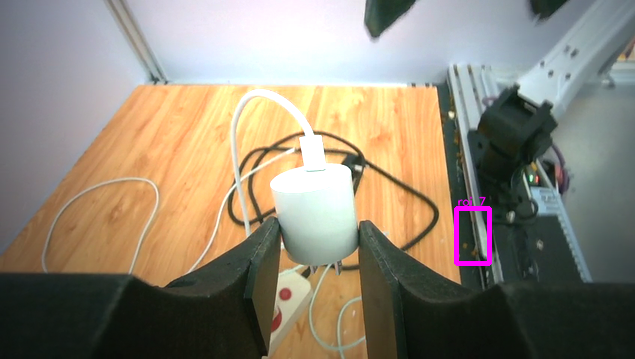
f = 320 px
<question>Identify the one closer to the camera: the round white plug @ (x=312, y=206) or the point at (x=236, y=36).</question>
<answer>The round white plug @ (x=312, y=206) is closer.</answer>
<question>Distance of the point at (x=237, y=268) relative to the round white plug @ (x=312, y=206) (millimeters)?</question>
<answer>Just about 47 millimetres.</answer>
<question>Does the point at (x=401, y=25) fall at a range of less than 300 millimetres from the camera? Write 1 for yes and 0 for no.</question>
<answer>0</answer>
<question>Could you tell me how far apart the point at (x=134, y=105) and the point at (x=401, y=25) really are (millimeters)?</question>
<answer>It comes to 621 millimetres.</answer>
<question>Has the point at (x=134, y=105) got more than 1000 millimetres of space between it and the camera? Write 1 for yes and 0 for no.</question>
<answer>0</answer>
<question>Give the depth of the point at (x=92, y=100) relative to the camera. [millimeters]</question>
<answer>666 millimetres, roughly.</answer>
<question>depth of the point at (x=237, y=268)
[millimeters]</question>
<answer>82 millimetres, roughly.</answer>
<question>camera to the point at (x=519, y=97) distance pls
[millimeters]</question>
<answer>425 millimetres from the camera.</answer>
